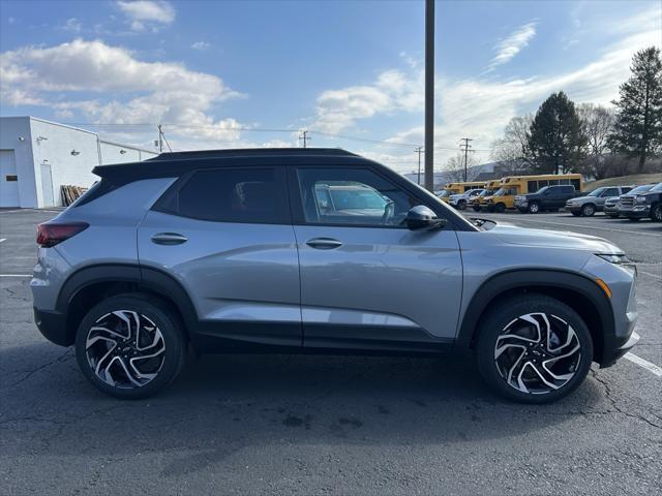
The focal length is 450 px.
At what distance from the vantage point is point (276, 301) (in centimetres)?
329

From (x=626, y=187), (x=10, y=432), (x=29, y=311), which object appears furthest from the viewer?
(x=626, y=187)

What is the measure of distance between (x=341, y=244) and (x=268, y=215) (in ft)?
1.99

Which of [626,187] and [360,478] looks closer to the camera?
[360,478]

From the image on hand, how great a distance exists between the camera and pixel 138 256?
333cm

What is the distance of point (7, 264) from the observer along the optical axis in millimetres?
9555

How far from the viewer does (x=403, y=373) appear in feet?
13.0

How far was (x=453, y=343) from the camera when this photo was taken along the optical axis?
3273 mm

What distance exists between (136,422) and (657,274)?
8889 mm

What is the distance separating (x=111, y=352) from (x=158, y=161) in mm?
1514

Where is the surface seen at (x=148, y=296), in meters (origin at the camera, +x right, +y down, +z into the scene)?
(-1.40, 0.37, 3.47)

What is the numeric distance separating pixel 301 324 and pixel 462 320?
1.16 metres

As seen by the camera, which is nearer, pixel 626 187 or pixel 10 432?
pixel 10 432

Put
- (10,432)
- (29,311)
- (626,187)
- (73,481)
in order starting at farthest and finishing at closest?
(626,187) > (29,311) > (10,432) > (73,481)

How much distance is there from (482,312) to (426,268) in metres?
0.56

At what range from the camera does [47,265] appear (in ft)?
11.3

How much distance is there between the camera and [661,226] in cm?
1683

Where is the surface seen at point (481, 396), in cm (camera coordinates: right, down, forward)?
(116, 114, 348)

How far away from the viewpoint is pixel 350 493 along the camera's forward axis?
242 cm

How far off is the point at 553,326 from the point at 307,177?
2108mm

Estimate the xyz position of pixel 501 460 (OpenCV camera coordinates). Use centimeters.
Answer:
(101, 126, 269)

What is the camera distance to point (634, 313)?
3.30 m
